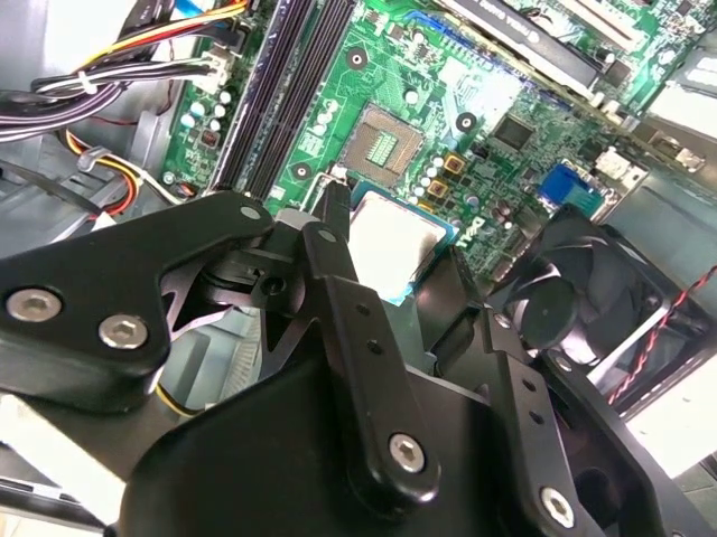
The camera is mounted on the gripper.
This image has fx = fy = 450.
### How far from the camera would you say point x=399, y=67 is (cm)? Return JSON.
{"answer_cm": 25.1}

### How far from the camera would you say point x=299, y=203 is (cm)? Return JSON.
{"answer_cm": 29.5}

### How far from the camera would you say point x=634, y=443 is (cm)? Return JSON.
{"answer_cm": 9.8}

